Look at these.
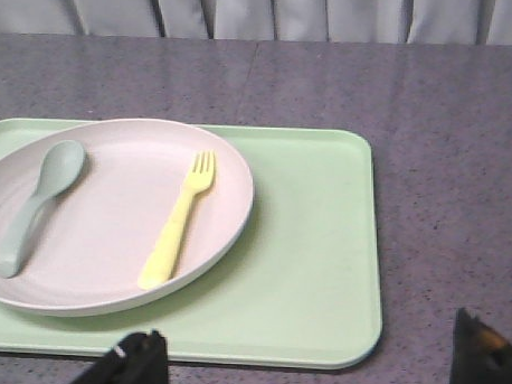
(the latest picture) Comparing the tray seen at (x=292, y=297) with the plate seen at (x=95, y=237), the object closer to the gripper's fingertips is the tray.
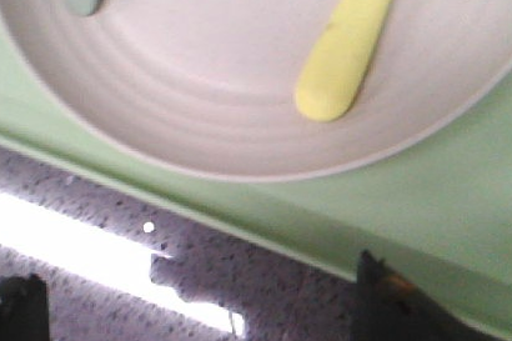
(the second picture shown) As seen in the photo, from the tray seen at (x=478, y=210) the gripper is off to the left.
